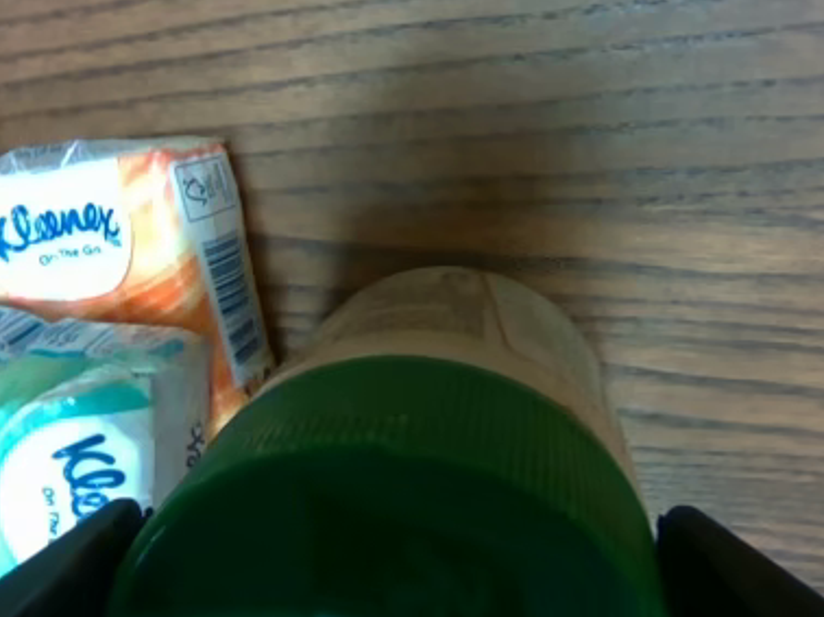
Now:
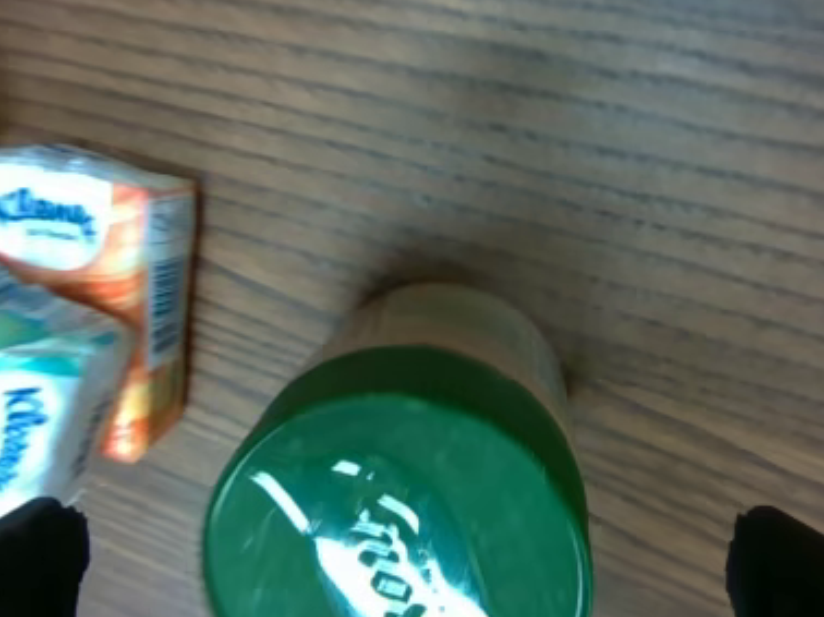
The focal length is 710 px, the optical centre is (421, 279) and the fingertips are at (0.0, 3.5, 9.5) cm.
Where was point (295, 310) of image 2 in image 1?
[395, 261]
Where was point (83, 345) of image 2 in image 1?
[141, 363]
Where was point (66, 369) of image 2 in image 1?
[128, 400]
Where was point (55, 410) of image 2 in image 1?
[132, 460]
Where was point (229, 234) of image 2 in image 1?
[285, 193]
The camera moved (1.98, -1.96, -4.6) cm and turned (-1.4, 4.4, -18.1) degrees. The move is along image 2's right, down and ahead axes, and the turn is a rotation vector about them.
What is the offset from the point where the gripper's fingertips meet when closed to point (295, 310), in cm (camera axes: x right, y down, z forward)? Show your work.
Same point in image 1: (395, 261)
Lens distortion: small
Without the rotation = (395, 261) rotated by (1.4, -4.4, 18.1) degrees = (351, 228)
Shift in y = 228 - 310 = -82 px
Pixels from centre = 228 - 279 = -51 px
Depth = (focal length × move down - pixels from centre × move ahead) / shift = (710 × (-1.96) - (-51) × (-4.6)) / (-82) = (-1391.6 - 234.6) / (-82) = -1626.2 / (-82) = 19.8 cm
Right of the camera = (x - centre x) × depth / focal length = (295 - 421) × 19.8 / 710 = -3.5 cm
Down from the camera = (y - centre y) × depth / focal length = (310 - 279) × 19.8 / 710 = 0.9 cm
From the fingertips = (right, down, depth) - fingertips = (-3.5, 0.9, 19.8) - (0.0, 3.5, 9.5) = (-3.5, -2.6, 10.3) cm
Would closing now pinch that exact spot? no
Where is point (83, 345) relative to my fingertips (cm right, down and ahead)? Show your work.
Same point in image 1: (141, 363)
Lens distortion: small
Without the rotation = (141, 363) rotated by (1.4, -4.4, 18.1) degrees = (67, 245)
Shift in y = 245 - 345 = -100 px
Pixels from centre = 245 - 279 = -34 px
Depth = (focal length × move down - pixels from centre × move ahead) / shift = (710 × (-1.96) - (-34) × (-4.6)) / (-100) = (-1391.6 - 156.4) / (-100) = -1548 / (-100) = 15.5 cm
Right of the camera = (x - centre x) × depth / focal length = (83 - 421) × 15.5 / 710 = -7.4 cm
Down from the camera = (y - centre y) × depth / focal length = (345 - 279) × 15.5 / 710 = 1.4 cm
From the fingertips = (right, down, depth) - fingertips = (-7.4, 1.4, 15.5) - (0.0, 3.5, 9.5) = (-7.4, -2.1, 6.0) cm
Would closing now pinch that exact spot? no
